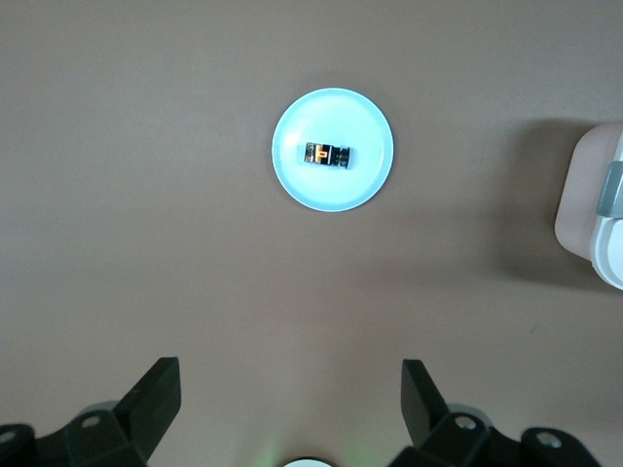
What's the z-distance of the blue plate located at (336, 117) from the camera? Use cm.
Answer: 57.7 cm
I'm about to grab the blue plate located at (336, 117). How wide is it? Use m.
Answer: 0.184 m
